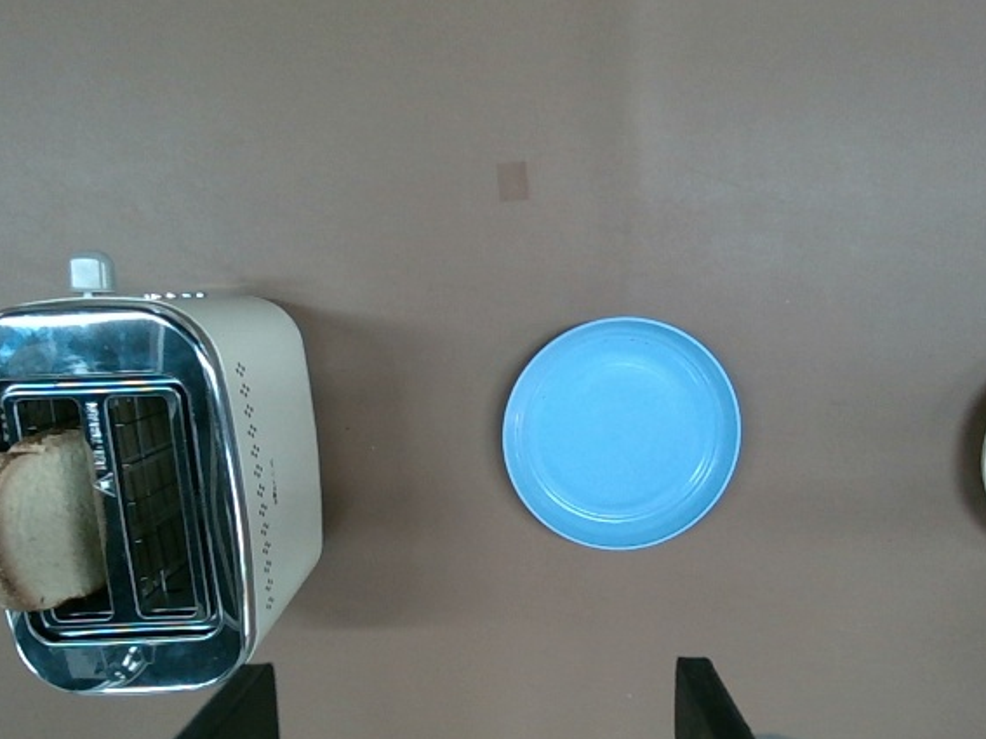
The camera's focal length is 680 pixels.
breadth of the plate at pixel 619,421 ... 7.8 in
